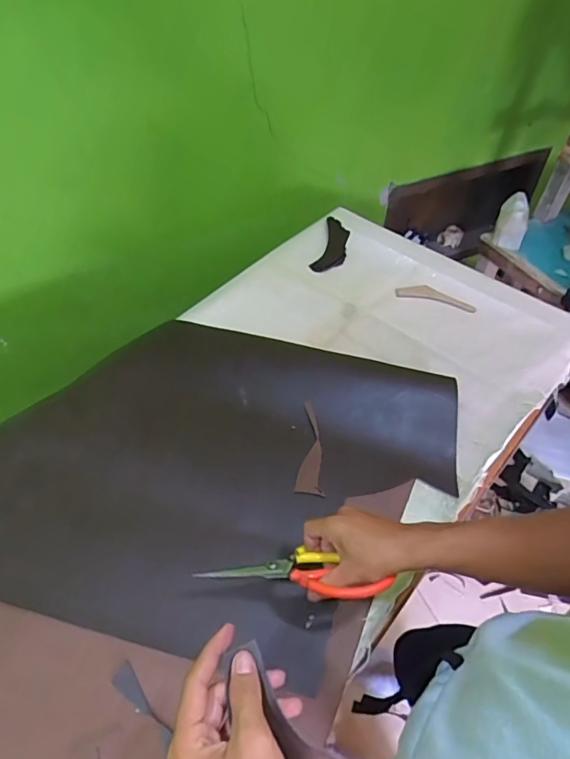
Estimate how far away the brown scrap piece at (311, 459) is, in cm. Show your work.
Edge pixels: (309, 402), (309, 494)
Real span ≈ 13.6 cm
Apparent span = 494 - 402 = 92 px
Focal length ≈ 480 px
Distance = focal length · real span / apparent span = 480 · 13.6 / 92 = 71.0 cm
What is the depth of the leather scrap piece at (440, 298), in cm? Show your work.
Edge pixels: (394, 290), (474, 307)
Real span ≈ 16.0 cm
Apparent span = √((474 - 394)² + (307 - 290)²) = 82 px
Distance = focal length · real span / apparent span = 480 · 16.0 / 82 = 93.7 cm
